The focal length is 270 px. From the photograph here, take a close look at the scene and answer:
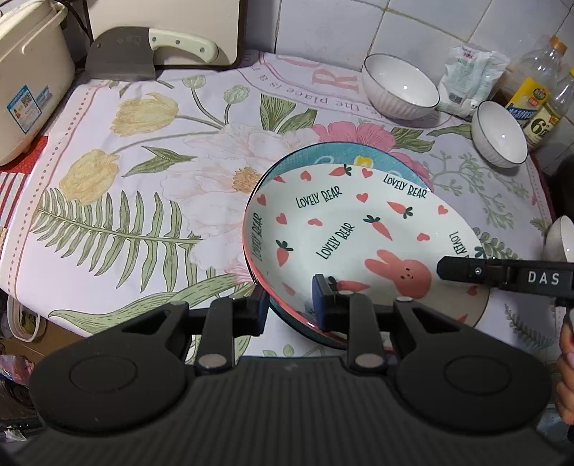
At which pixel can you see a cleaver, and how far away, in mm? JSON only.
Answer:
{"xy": [143, 53], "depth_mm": 295}

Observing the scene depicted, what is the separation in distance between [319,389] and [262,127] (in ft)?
0.99

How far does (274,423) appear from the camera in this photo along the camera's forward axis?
0.132 feet

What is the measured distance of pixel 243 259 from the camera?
0.24 m

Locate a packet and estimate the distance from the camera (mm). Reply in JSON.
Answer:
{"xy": [470, 79], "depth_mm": 309}

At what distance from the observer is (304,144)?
30.6cm

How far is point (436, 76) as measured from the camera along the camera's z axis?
36.4 centimetres

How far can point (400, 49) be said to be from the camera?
0.34 m

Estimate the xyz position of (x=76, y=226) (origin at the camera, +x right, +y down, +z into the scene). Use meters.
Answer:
(-0.241, 0.005, 0.232)

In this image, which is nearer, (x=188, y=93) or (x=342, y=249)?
(x=342, y=249)

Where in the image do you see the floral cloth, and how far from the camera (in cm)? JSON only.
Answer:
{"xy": [125, 200], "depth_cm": 25.3}

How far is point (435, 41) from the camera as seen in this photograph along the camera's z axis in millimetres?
305

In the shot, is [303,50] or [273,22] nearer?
[273,22]

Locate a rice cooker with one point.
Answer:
(25,82)

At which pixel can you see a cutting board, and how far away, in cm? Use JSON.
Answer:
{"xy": [161, 21], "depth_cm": 27.0}

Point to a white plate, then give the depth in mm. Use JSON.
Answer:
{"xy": [344, 229], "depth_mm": 209}

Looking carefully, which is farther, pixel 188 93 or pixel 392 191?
pixel 188 93

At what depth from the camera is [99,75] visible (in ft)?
1.02

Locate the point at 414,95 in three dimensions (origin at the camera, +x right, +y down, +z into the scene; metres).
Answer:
(0.191, -0.193, 0.344)

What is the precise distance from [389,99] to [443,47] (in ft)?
0.58

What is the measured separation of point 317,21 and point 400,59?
13.9cm

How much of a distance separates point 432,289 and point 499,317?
18.8cm

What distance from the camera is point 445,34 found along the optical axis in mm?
287
